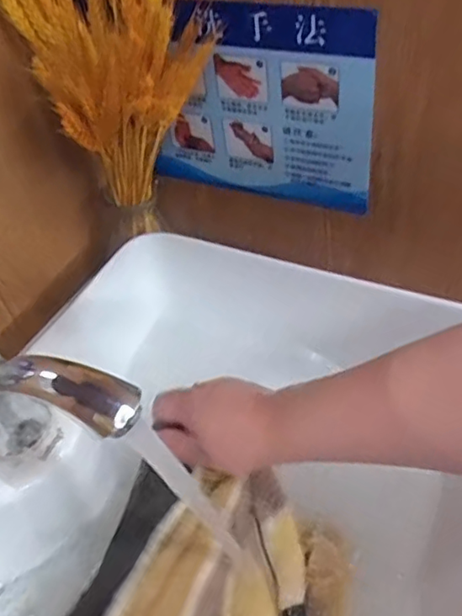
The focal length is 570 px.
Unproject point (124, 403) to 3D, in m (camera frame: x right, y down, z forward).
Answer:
(-0.058, 0.052, 0.320)

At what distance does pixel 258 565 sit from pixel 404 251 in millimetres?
305

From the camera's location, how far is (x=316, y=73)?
18.39 inches

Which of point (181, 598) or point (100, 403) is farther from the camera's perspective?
point (181, 598)

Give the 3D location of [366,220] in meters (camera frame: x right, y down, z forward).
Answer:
(0.132, -0.086, 0.550)

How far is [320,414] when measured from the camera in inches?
14.74

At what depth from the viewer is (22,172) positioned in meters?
0.544

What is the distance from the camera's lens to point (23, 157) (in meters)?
0.540

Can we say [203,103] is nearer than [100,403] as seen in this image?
No

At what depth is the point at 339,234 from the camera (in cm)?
57.8

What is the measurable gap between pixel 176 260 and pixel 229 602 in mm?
295

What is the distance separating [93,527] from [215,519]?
0.128 meters

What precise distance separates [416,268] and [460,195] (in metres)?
0.087

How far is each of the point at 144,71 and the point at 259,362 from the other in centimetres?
28.9

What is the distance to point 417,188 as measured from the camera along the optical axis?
0.501m

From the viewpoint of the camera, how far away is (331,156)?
522mm

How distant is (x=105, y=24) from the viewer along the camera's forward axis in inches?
18.73

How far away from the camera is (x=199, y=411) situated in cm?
42.6

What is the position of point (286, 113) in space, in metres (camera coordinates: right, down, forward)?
(0.051, -0.178, 0.509)

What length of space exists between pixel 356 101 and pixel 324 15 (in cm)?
7.5

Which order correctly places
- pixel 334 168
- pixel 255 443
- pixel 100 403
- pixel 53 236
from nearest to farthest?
pixel 100 403 → pixel 255 443 → pixel 334 168 → pixel 53 236

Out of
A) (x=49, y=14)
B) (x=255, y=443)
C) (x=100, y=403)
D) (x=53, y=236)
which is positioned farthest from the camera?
(x=53, y=236)

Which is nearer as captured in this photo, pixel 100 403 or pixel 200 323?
pixel 100 403
